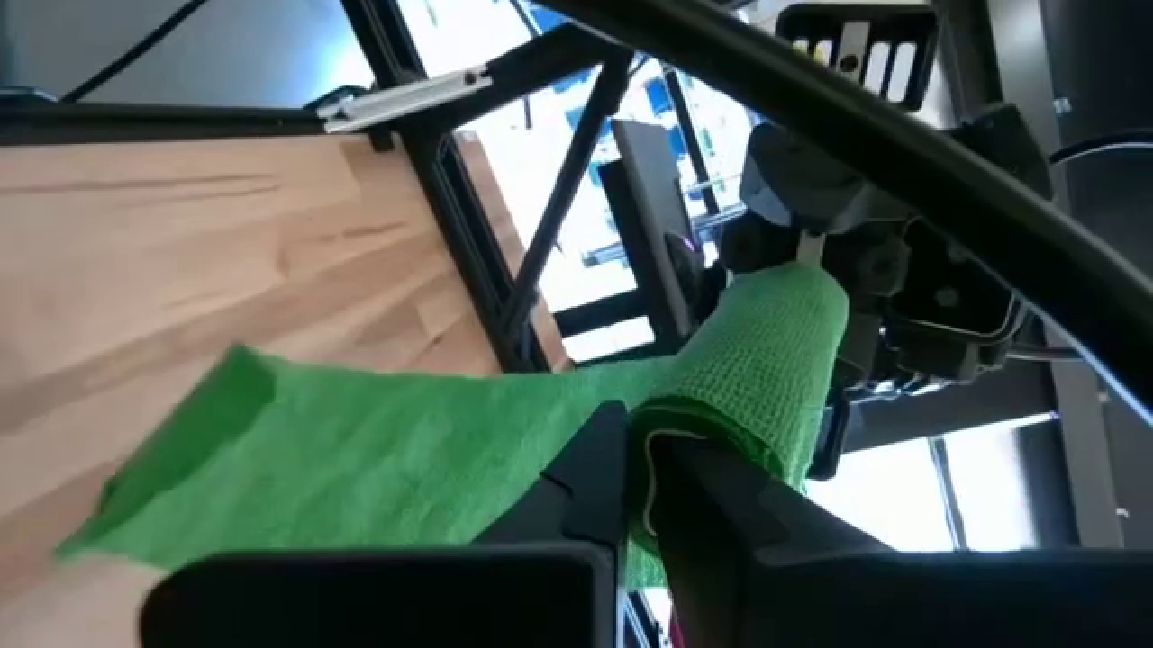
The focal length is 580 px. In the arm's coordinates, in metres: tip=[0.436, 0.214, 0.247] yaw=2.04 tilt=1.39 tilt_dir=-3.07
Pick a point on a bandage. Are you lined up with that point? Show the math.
Bandage: at (671, 429)
Spot straight below the gripper: (644, 424)
Error right in the picture: about -0.011 m (as if seen from straight overhead; perspective puts the point's pixel right of the landing spot)
Error up in the picture: about -0.010 m
Picture right, in the arm's axes = (cos(yaw), sin(yaw)) = (cos(2.04), sin(2.04)) = (-0.452, 0.892)
Picture up, in the arm's axes = (-sin(yaw), cos(yaw)) = (-0.892, -0.452)
Move = error right * picture right + error up * picture up = -0.011 * (-0.452, 0.892) + (-0.010) * (-0.892, -0.452) = (0.014, -0.005) m
New position = tip + move = (0.436, 0.214) + (0.014, -0.005) = (0.450, 0.209) m
Distance to move = sqrt(0.014^2 + (-0.005)^2) = 0.015 m
Lined up (within 0.02 m)? 0.015 < 0.02, so yes
